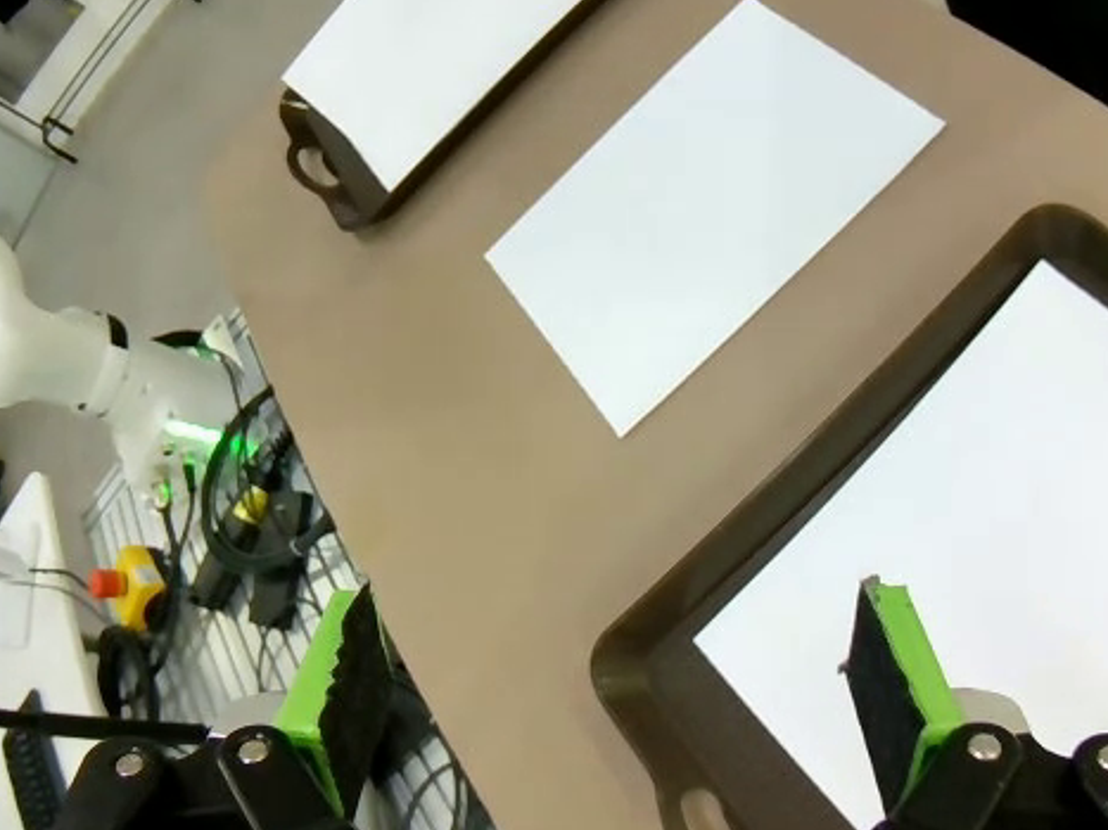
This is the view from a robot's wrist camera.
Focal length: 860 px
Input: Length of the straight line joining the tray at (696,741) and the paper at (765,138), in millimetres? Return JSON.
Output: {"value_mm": 397}
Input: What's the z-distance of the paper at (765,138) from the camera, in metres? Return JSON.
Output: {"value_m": 0.581}
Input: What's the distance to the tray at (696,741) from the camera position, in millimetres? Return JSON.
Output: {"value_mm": 451}
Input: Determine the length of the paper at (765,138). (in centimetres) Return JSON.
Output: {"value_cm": 29.4}
